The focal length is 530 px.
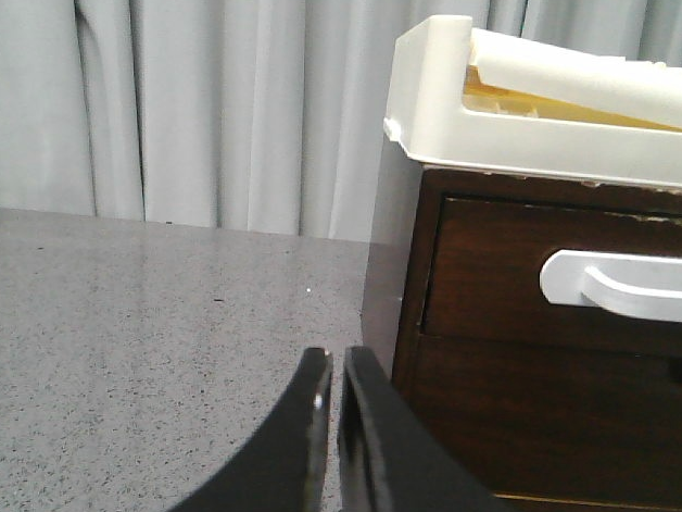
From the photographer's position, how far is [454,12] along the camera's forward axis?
740mm

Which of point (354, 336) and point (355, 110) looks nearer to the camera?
point (354, 336)

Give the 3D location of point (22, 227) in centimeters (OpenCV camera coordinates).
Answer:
(-44.6, -4.0, 75.5)

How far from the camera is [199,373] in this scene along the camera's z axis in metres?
0.461

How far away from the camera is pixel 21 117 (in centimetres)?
79.2

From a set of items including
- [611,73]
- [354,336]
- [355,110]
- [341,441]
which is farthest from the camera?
[355,110]

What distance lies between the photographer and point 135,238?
75.7 cm

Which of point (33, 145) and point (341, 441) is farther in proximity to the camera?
point (33, 145)

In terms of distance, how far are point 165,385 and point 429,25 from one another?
33.8 cm

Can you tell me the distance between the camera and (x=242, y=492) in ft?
0.214

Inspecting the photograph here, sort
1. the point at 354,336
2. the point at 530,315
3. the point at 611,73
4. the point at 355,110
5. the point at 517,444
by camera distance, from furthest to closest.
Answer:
the point at 355,110 > the point at 354,336 > the point at 517,444 > the point at 530,315 > the point at 611,73

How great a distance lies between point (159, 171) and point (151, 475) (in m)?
0.551

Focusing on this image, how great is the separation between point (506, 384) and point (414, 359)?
0.054 metres

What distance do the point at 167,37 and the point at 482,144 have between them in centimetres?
62.0

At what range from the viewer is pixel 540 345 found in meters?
0.300

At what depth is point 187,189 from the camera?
32.14 inches

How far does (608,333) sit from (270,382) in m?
0.269

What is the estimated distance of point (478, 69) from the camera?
0.856 feet

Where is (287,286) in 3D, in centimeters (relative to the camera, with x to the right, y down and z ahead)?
(-6.5, 3.7, 65.2)

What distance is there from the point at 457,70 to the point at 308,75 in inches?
21.91

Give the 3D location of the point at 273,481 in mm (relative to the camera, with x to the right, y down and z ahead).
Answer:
(-8, 28, 68)

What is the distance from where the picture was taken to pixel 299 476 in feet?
0.227

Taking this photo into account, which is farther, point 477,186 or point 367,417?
point 477,186
